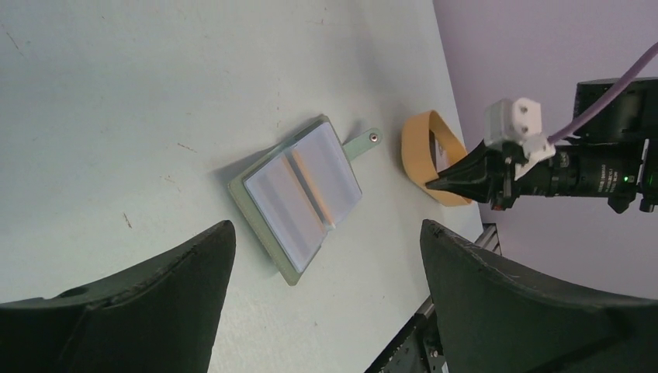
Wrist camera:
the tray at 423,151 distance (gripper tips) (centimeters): 31.4
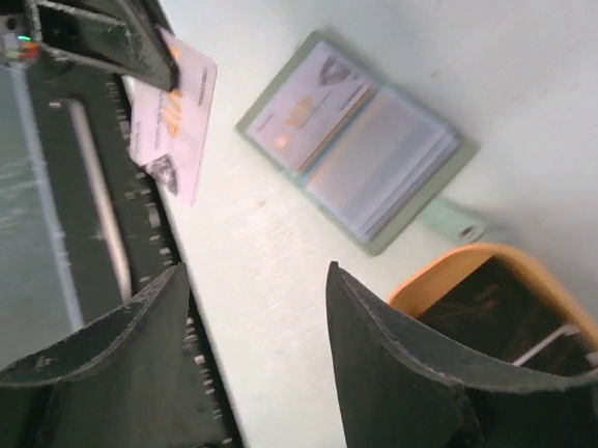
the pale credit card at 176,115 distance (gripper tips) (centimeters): 10.9
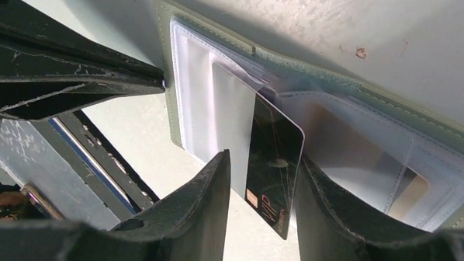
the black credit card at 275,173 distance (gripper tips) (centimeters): 1.1
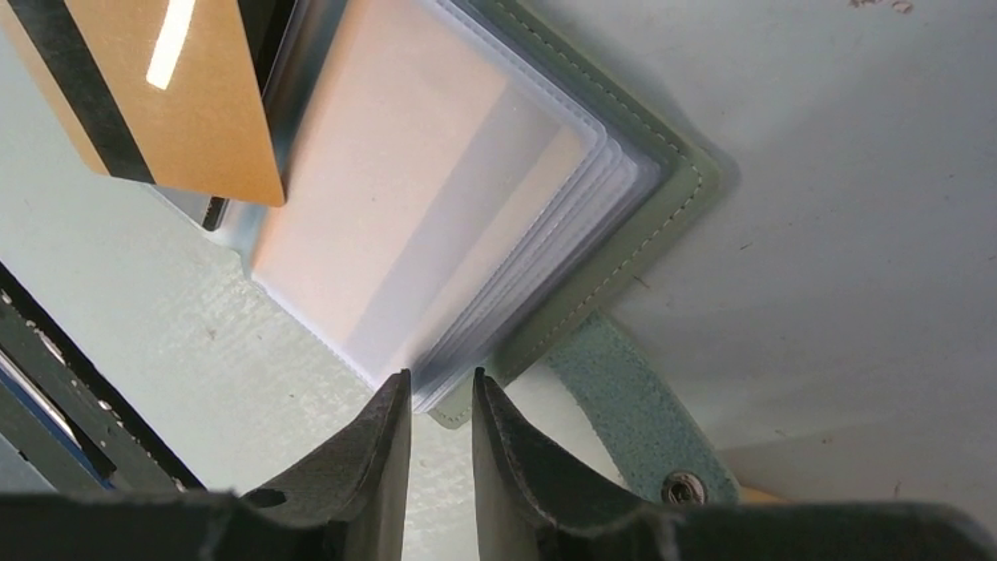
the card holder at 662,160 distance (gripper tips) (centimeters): 7.6
